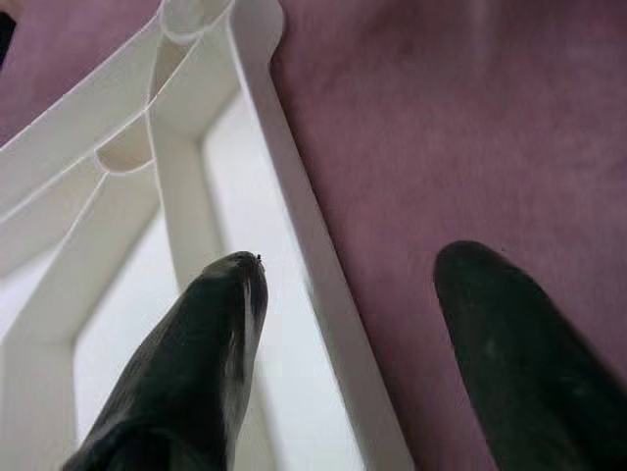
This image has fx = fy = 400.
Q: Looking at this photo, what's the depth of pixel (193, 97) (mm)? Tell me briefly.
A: 206 mm or so.
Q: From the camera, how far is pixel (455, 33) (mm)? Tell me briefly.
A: About 171 mm.
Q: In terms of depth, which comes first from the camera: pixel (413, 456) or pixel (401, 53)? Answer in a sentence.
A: Pixel (413, 456) is nearer.
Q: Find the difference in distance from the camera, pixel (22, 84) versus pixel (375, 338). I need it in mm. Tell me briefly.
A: 216 mm behind.
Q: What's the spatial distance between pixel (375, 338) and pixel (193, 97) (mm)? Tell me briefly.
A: Straight line: 153 mm.
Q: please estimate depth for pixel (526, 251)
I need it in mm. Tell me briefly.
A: 134 mm.
